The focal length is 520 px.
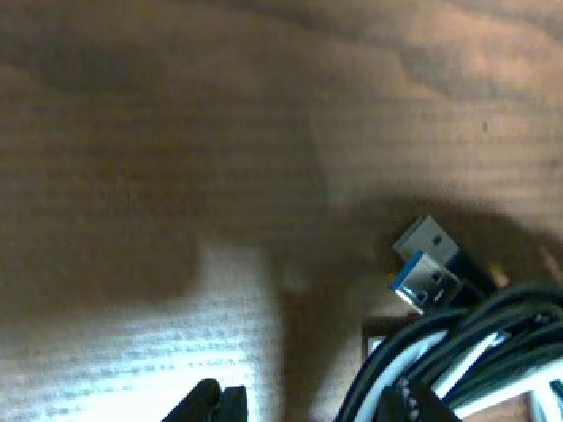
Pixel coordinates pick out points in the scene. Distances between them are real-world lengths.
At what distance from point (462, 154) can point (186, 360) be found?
8.6 centimetres

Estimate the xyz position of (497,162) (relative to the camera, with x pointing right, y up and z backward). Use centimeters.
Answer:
(5.8, 1.3, -13.6)

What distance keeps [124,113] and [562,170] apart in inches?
4.63

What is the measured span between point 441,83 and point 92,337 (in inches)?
4.03

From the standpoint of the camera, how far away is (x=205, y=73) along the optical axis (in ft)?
0.37

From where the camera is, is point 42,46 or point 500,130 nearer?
point 42,46

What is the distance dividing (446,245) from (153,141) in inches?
2.95

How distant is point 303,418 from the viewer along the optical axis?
0.13 meters

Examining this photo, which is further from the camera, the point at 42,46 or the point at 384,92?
the point at 384,92

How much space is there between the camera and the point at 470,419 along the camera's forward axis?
0.14 m

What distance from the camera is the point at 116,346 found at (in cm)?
11.5

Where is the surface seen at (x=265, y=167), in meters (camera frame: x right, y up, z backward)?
(-0.003, 0.010, -0.119)

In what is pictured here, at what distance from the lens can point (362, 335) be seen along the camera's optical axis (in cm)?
13.1

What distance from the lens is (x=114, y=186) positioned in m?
0.11

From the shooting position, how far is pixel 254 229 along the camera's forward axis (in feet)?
0.40

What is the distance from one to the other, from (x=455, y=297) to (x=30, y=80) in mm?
107

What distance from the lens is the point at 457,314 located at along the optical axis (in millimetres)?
122

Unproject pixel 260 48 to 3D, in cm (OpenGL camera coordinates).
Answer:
(-0.4, 3.6, -11.6)

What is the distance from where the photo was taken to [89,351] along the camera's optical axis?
114 mm

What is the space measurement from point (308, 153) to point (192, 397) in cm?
6.2
